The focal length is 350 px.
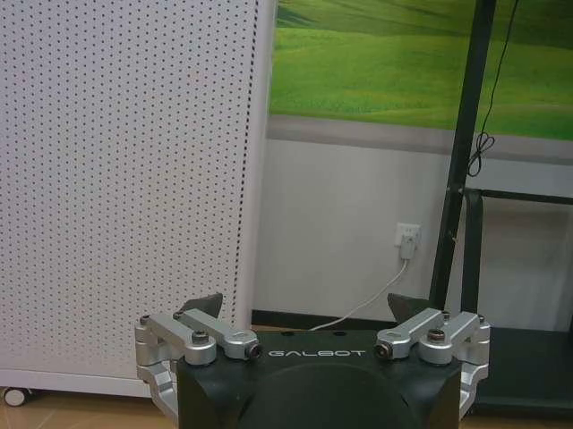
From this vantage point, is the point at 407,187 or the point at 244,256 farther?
the point at 407,187

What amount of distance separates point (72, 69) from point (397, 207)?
103.0 centimetres

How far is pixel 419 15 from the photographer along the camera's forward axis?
116.4 cm

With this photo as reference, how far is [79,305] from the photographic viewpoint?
0.766 metres

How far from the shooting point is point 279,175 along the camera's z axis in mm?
1250

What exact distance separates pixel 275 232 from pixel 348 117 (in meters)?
0.480

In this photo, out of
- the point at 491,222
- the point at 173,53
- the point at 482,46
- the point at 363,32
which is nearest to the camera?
the point at 173,53

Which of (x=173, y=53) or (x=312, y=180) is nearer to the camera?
(x=173, y=53)

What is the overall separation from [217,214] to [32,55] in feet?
1.556

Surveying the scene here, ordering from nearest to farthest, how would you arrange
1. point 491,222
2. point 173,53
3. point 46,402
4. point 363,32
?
point 173,53
point 46,402
point 363,32
point 491,222

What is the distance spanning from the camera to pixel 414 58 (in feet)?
3.889

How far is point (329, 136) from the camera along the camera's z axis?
1.227m

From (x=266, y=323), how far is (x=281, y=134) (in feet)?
2.272

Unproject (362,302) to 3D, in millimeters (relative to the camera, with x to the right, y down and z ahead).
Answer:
(277, 308, 1322)

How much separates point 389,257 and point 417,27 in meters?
0.798

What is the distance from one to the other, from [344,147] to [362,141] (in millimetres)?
65

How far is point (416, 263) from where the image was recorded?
4.254ft

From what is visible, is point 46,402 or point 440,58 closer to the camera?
point 46,402

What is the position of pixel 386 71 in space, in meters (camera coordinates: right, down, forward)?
(0.334, -0.506, 1.193)

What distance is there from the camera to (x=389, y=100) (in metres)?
1.207

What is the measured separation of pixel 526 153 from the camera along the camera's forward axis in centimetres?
123.2

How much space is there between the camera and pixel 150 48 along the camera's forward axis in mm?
685

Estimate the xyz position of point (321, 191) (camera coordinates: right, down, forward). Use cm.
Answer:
(12.0, -10.2, 125.9)
